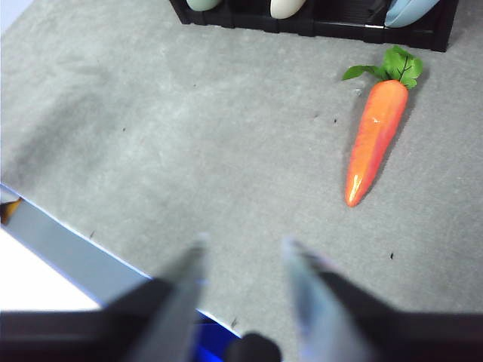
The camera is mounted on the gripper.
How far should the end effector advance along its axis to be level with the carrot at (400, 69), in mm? 273
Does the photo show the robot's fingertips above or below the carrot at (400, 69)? below
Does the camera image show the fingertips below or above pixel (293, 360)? above
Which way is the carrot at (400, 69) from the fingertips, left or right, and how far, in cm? right by 16.6
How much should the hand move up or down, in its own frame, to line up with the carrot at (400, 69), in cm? up by 5.0
